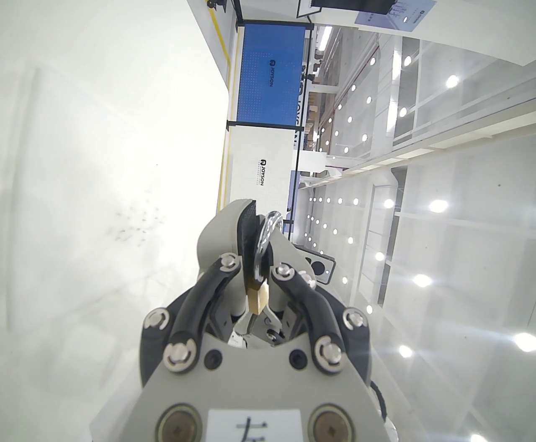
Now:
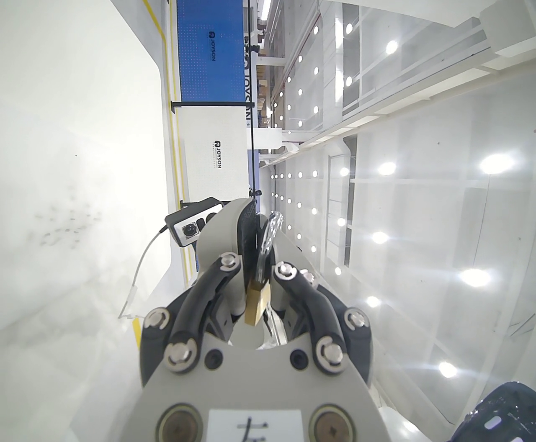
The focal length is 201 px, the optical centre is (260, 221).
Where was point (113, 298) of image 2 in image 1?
[159, 297]
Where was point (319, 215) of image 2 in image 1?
[355, 245]
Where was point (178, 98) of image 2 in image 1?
[234, 118]
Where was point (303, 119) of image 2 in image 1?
[350, 145]
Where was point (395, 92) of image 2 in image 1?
[454, 127]
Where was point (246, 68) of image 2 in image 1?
[300, 95]
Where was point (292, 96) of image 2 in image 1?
[341, 123]
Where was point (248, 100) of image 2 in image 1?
[297, 124]
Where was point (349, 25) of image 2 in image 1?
[408, 57]
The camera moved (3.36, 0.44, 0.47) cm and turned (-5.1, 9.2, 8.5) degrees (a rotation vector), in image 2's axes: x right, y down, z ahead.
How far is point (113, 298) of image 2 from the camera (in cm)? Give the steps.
In image 1: (159, 297)
Lens distortion: too large to triangulate
Depth by eye ≈ 33.6 cm
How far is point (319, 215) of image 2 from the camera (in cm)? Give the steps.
In image 1: (355, 245)
Lens distortion: small
Corrected for the turn = (355, 245) rotated by (5.1, -9.2, -8.5) degrees = (319, 215)
Disparity in x = 319 − 319 = 0 px, too small to triangulate
Depth by eye ≈ 642.7 cm
